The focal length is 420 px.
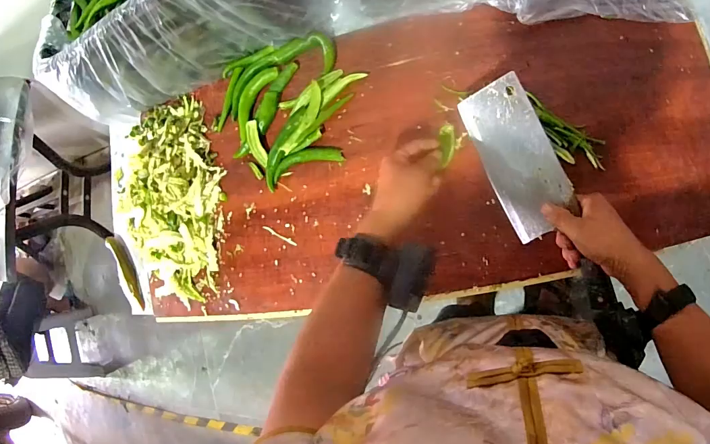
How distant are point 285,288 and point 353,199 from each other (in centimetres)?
16.7

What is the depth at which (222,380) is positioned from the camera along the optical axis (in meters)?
1.498

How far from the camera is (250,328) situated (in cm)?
144.7

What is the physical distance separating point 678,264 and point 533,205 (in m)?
0.937

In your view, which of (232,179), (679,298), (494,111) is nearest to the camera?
(679,298)

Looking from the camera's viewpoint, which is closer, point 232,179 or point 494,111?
point 494,111

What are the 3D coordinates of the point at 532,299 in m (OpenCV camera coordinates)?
(0.505, 0.233, 1.114)

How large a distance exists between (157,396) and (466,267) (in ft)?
5.321

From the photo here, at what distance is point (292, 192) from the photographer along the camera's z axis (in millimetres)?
597

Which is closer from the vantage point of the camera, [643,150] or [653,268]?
[653,268]

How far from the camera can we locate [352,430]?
0.267m

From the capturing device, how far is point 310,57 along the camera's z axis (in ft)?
1.993

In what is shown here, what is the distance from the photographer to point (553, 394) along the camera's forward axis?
0.234m

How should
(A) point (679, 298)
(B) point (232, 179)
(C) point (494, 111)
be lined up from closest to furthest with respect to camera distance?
(A) point (679, 298)
(C) point (494, 111)
(B) point (232, 179)

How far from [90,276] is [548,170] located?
6.816 ft

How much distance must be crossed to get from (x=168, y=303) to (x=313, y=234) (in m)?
0.317

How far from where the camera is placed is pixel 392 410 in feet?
0.851

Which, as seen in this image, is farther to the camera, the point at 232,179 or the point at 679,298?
the point at 232,179

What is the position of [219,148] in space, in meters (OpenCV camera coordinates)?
(-0.228, -0.116, 0.657)

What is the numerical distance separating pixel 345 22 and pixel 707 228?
0.603 metres

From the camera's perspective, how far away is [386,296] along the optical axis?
41.4 cm

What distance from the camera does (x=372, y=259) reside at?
0.420m

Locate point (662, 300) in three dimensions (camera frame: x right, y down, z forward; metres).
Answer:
(0.282, 0.082, 0.307)
